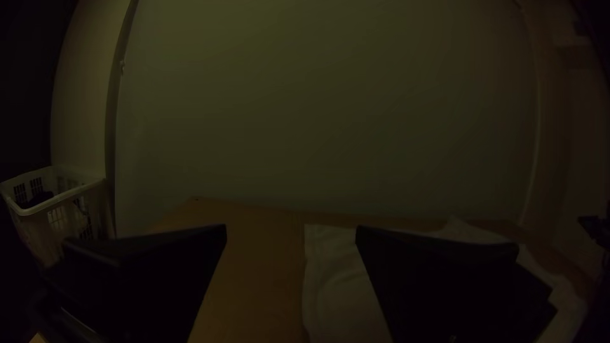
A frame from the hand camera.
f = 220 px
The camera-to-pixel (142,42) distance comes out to 49 centimeters.
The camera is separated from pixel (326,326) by 22 centimeters.
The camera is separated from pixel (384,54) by 51 centimeters.
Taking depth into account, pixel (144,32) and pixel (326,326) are 88 centimeters apart.
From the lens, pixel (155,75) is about 52 centimeters away.
